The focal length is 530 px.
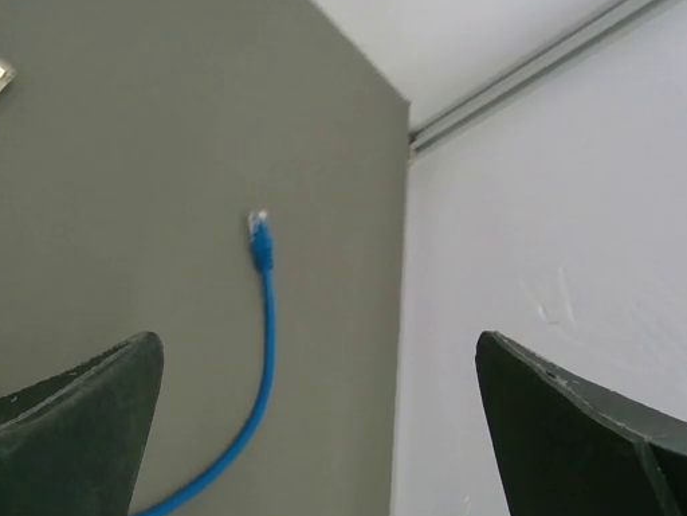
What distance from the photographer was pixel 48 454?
85 millimetres

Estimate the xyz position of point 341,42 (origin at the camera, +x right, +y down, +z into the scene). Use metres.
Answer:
(-0.003, -0.257, 0.633)

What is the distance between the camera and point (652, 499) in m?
0.071

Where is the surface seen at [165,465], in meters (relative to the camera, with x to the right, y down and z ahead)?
(-0.094, 0.110, 0.273)

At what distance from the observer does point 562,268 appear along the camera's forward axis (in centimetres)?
46.5

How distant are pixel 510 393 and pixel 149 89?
33.9 centimetres

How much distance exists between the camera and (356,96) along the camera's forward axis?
60.8 centimetres

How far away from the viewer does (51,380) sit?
10.1cm

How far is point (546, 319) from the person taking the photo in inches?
17.58

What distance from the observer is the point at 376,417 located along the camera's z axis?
1.361 feet

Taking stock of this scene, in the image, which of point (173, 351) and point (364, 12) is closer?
point (173, 351)

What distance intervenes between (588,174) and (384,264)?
0.211 meters

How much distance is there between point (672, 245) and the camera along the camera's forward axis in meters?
0.406

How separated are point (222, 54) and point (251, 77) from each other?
32 millimetres

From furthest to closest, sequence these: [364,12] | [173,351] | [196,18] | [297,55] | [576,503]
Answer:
[364,12]
[297,55]
[196,18]
[173,351]
[576,503]

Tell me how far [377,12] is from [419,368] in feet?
1.373

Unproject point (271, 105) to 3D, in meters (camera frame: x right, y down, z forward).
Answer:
(-0.065, -0.136, 0.474)

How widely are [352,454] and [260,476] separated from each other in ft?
0.283

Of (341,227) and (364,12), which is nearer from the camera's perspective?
(341,227)

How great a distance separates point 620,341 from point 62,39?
17.25 inches

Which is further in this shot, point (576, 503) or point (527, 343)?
point (527, 343)

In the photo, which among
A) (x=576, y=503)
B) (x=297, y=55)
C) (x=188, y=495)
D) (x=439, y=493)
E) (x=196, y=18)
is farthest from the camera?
(x=297, y=55)

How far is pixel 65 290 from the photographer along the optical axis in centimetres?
26.9
